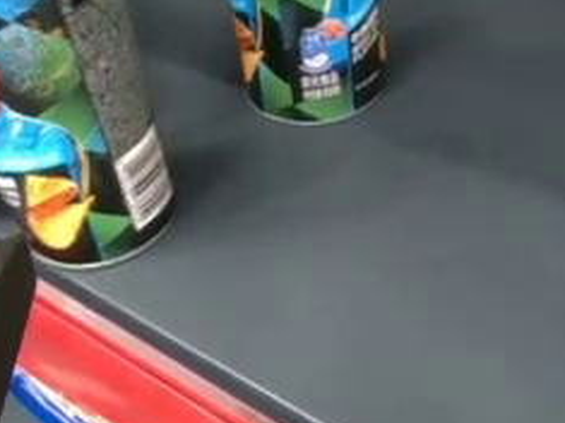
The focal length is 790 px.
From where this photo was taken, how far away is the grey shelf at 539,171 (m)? 0.314
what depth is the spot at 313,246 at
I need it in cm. 29.8
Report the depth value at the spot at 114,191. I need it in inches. 11.1
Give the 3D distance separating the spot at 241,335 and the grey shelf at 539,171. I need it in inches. 5.4
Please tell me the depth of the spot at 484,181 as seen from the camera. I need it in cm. 31.3
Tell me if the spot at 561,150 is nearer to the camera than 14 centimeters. No.
